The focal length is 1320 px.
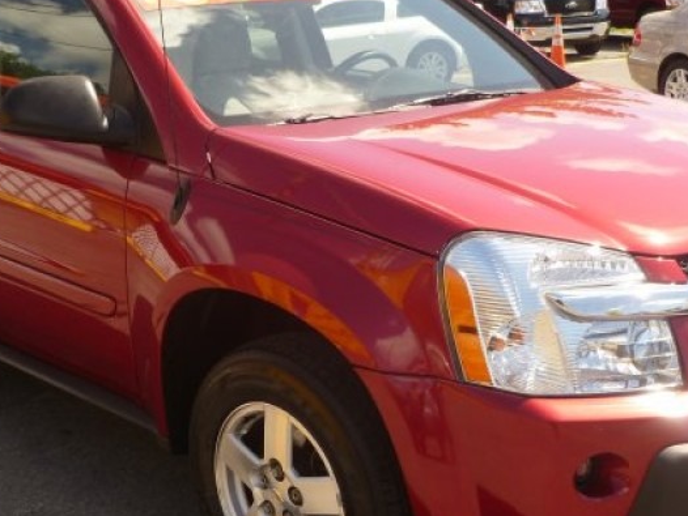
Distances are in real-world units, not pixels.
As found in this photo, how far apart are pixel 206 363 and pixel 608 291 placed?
134 centimetres

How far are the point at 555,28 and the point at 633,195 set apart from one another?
15.8 meters

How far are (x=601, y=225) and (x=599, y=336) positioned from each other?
0.27 m

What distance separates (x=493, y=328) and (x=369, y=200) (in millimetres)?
456

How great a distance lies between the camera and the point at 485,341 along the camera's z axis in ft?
9.53

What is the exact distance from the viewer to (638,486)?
284cm

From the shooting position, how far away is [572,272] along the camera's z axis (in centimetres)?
294

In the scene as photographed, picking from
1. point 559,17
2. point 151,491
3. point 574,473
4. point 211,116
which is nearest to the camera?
point 574,473

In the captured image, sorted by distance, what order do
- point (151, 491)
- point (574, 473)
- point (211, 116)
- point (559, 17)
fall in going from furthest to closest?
point (559, 17) → point (151, 491) → point (211, 116) → point (574, 473)

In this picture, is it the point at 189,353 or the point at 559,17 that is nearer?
the point at 189,353

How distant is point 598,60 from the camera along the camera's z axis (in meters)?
20.4

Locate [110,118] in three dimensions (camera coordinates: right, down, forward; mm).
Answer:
(-666, -399, 3743)

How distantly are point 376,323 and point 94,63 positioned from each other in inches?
59.2

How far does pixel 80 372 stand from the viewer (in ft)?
13.8

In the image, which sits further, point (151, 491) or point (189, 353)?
point (151, 491)

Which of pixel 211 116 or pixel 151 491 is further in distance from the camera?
pixel 151 491

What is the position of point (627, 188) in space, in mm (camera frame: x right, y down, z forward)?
(682, -166, 3208)

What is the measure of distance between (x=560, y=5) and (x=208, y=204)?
17.3 metres

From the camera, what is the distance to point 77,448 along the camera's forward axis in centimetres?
485

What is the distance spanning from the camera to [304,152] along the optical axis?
3399 mm

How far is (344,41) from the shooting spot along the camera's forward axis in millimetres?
4252

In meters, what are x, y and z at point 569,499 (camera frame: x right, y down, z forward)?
(0.49, 0.52, 2.85)

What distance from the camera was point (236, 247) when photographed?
3.38 metres
